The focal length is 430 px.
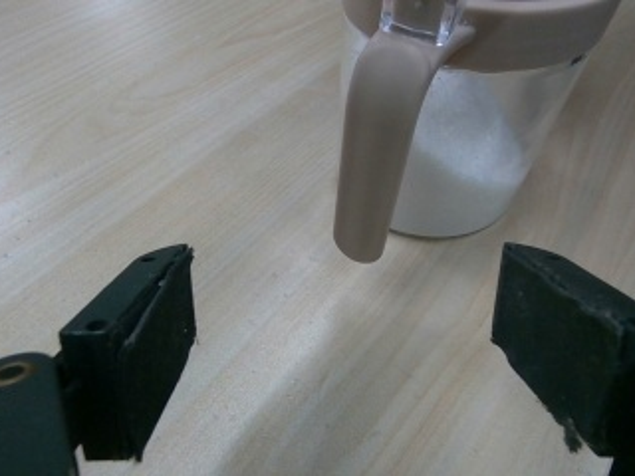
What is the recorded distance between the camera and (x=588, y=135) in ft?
0.72

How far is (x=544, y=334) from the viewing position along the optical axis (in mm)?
82

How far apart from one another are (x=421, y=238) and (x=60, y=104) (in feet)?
0.68

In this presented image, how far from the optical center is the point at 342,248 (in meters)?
0.14

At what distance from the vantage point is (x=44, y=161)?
8.07 inches

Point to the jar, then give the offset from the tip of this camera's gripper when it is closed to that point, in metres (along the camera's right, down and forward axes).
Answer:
(461, 149), offset (0.039, -0.037, 0.029)

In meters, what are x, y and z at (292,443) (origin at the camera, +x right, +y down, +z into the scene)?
(-0.008, 0.063, 0.131)

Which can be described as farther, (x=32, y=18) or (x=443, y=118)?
(x=32, y=18)

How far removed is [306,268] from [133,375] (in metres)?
0.11

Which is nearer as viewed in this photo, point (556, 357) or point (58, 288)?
point (556, 357)

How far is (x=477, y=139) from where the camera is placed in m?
0.14

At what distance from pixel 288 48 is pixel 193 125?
0.297 ft

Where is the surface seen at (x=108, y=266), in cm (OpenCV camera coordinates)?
(-8.3, 1.1, 17.0)

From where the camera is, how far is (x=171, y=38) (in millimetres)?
279

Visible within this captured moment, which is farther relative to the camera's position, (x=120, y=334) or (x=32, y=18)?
(x=32, y=18)

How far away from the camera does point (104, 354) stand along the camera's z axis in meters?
0.06

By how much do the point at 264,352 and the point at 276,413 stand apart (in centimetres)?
2.1

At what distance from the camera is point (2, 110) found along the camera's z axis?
22.9 cm
